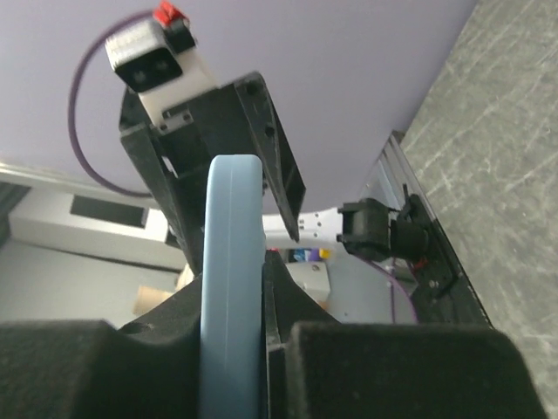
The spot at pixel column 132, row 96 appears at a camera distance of 33.2 cm.
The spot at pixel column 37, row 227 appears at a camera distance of 325.7 cm.
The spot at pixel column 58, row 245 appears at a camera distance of 338.4 cm.
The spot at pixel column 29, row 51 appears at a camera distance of 69.9 cm.
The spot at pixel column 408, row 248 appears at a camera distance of 60.9 cm.
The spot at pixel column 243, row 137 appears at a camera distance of 29.7 cm.
